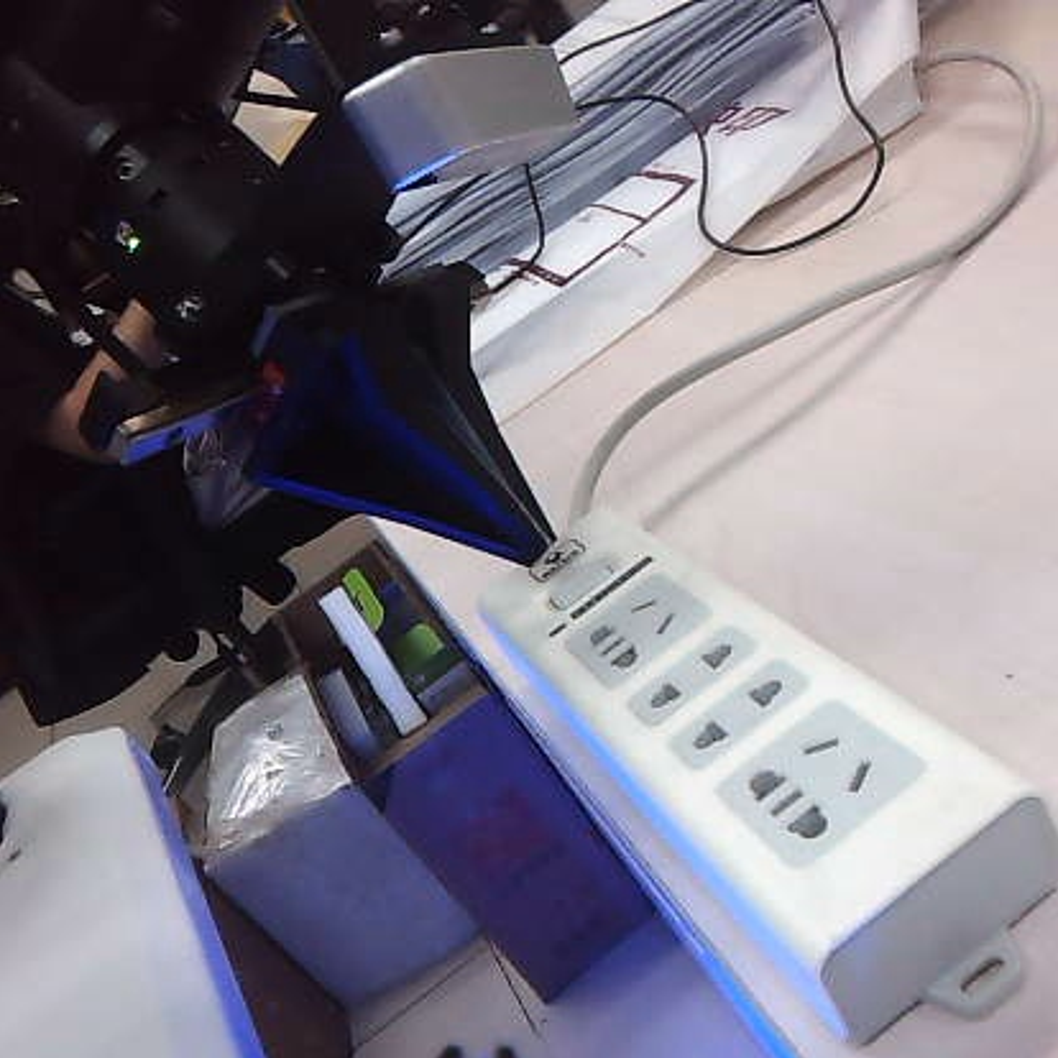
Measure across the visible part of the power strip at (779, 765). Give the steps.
Actual span ≈ 5.5 cm
Edge pixels: (682, 852), (873, 682)
Span in the image = √((873 - 682)² + (852 - 682)²) = 256 px
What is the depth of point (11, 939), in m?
0.421
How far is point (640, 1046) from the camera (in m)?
1.039
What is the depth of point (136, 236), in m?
0.315
